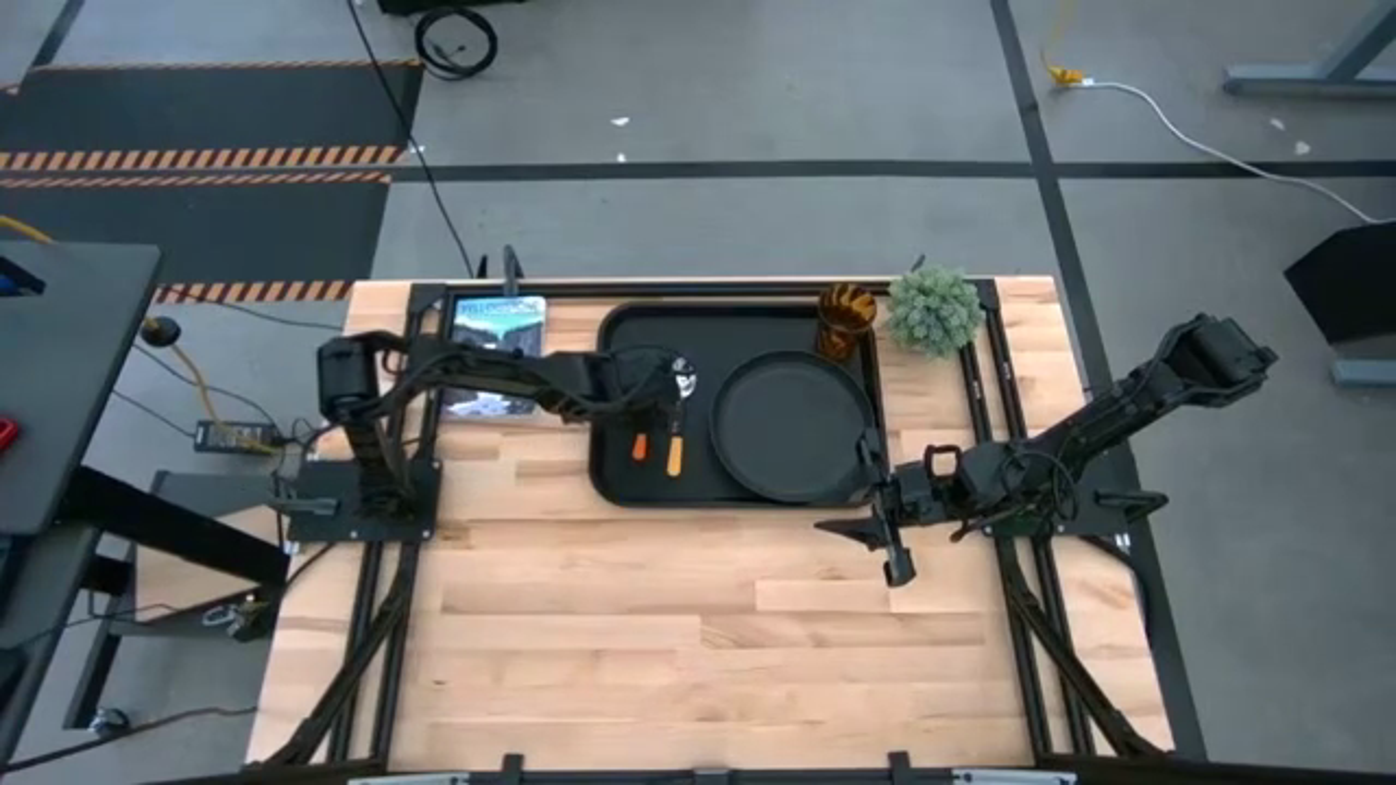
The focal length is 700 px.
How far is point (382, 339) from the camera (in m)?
0.73
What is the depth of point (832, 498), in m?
0.82
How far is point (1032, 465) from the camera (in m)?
0.80
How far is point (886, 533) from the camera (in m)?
0.80
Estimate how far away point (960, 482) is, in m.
0.77
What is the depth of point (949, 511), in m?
0.80
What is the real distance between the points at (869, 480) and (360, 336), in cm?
57.7
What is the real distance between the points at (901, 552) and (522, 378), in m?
0.46
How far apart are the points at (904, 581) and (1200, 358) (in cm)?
39.6
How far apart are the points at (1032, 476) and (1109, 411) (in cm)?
10.9
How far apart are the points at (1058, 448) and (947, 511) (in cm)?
14.3
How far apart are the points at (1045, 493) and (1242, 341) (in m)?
0.28
